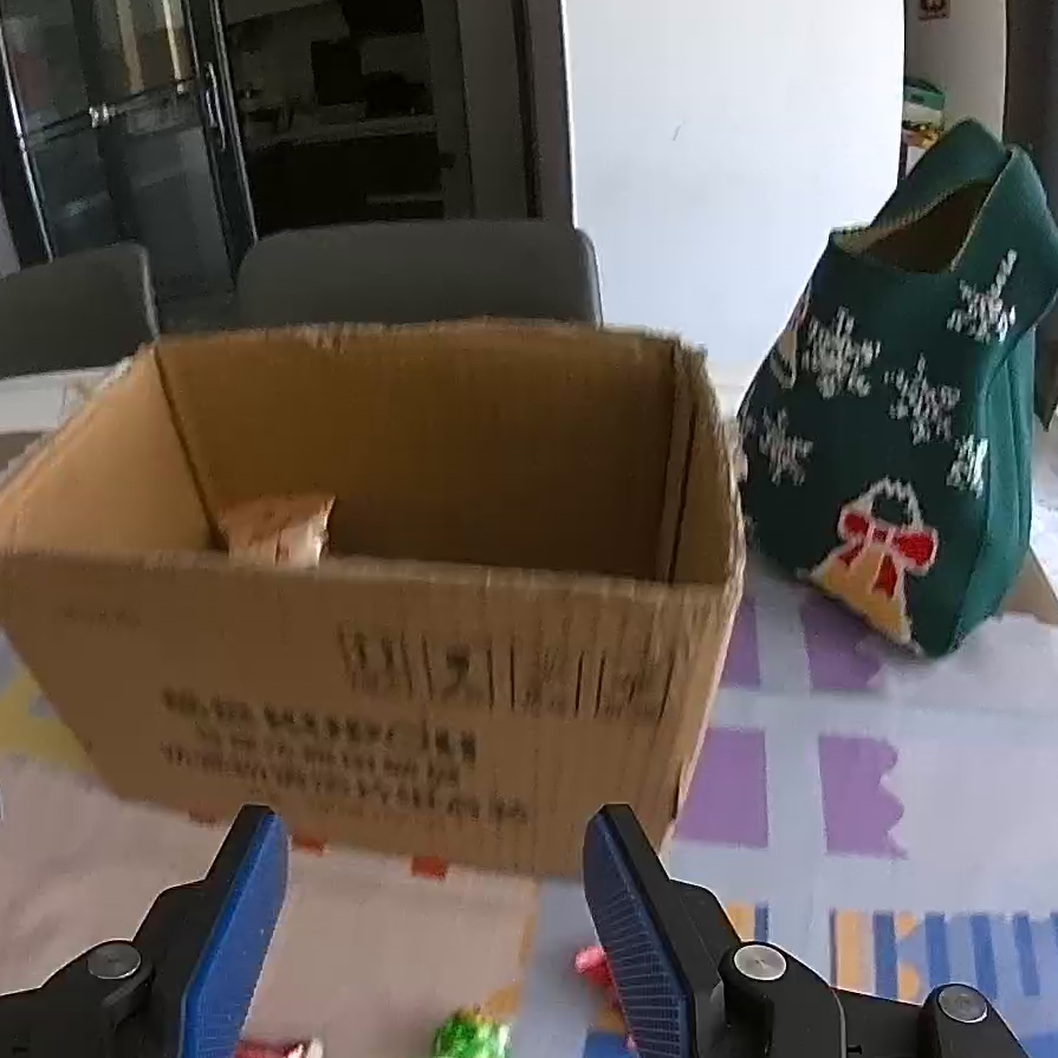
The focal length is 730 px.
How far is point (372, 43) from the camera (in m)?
2.66
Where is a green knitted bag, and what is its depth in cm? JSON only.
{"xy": [887, 427], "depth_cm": 26.8}
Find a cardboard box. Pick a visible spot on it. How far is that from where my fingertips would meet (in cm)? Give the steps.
Where the fingertips would meet: pixel (441, 826), depth ≈ 12.9 cm
Cardboard box: pixel (499, 656), depth ≈ 17.3 cm
Ahead = object depth - fingertip depth = 17.3 - 12.9 = 4.4 cm
Right of the fingertips ≈ 1.4 cm
Down from the fingertips ≈ -2.9 cm
Distance = √(ahead² + right² + down²) = √(4.4² + 1.4² + (-2.9)²) = 5.5 cm
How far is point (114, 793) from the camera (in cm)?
30.6
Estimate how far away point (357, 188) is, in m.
2.99
